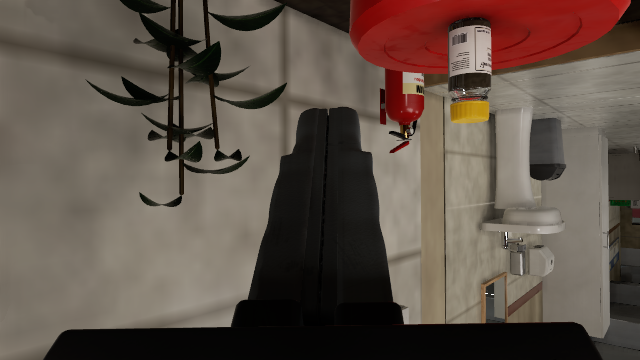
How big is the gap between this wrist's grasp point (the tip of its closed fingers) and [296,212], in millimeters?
70

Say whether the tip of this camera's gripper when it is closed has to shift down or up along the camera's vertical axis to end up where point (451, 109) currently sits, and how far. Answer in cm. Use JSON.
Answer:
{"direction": "up", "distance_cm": 5.3}

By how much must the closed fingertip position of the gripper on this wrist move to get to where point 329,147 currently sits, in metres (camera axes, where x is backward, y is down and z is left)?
(0.033, 0.011, 0.001)

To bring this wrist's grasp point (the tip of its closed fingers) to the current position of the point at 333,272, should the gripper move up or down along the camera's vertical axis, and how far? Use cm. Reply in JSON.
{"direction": "down", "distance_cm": 4.1}

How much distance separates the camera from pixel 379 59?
22.16 inches

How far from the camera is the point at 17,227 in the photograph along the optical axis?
843 millimetres

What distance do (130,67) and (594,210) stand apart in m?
4.146

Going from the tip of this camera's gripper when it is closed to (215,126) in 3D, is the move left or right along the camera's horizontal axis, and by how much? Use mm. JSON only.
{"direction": "left", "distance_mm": 210}

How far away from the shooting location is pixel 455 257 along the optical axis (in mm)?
2507

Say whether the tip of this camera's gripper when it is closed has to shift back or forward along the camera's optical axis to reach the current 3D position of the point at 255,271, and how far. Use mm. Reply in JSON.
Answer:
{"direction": "back", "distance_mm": 78}

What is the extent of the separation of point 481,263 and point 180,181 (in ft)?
8.245

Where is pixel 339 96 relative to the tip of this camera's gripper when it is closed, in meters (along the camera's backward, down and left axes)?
(-1.490, -0.314, -0.075)

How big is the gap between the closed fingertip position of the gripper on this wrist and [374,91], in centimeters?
174.2

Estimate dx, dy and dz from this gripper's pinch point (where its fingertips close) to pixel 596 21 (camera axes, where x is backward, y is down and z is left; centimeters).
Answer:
(-26.7, -14.6, -28.8)

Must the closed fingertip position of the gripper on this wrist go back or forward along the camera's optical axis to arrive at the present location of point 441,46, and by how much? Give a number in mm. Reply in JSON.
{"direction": "forward", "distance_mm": 356}

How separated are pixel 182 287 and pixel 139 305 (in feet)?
0.397

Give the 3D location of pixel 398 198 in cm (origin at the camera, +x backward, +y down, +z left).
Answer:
(-200.1, 9.0, -38.1)

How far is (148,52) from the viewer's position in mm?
1057

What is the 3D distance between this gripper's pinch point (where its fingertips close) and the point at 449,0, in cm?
28.3

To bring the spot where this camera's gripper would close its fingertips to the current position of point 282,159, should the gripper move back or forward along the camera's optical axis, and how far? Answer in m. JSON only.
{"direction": "back", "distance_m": 0.038}
